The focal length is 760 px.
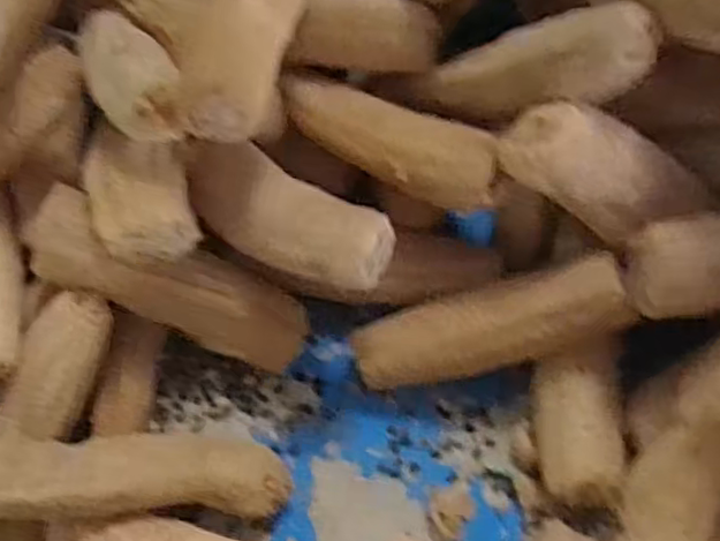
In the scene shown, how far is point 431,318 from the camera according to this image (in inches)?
24.80

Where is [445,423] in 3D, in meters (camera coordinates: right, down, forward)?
(0.073, 0.133, 0.664)

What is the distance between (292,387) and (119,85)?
288 millimetres

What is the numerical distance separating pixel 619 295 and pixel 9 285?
0.472 m

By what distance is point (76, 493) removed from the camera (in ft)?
1.730

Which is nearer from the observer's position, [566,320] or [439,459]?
[566,320]

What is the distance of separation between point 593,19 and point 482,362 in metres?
0.263

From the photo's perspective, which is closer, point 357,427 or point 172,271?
point 172,271

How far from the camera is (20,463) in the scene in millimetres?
521

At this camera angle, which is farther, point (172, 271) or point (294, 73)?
point (294, 73)

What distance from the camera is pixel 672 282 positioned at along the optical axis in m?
0.539

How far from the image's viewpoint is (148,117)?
21.59 inches

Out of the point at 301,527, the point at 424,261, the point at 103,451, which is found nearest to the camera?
the point at 103,451

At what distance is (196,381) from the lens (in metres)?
0.672

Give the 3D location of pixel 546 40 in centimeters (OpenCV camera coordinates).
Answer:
(12.6, -15.5, 54.4)

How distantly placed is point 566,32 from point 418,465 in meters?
0.354

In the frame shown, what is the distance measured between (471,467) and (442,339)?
0.380 feet

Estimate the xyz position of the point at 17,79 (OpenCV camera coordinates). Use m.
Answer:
(-0.272, -0.152, 0.598)

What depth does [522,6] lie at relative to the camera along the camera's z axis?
30.46 inches

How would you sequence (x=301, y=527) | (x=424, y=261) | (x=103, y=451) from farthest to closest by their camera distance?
(x=424, y=261) → (x=301, y=527) → (x=103, y=451)

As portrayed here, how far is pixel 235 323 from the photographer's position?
628mm

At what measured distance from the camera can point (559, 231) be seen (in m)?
0.698

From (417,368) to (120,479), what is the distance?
252 mm
